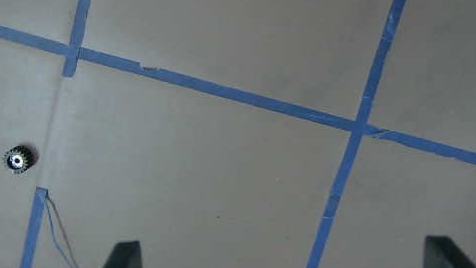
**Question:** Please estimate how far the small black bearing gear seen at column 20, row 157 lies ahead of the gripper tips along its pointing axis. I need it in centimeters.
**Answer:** 22.4 cm

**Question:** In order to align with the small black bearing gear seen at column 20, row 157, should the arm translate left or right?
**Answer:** left

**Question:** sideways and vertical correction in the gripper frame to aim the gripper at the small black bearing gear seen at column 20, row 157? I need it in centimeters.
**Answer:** 20.0 cm to the left, 3.0 cm down

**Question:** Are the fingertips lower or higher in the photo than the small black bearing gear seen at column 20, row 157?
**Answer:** lower

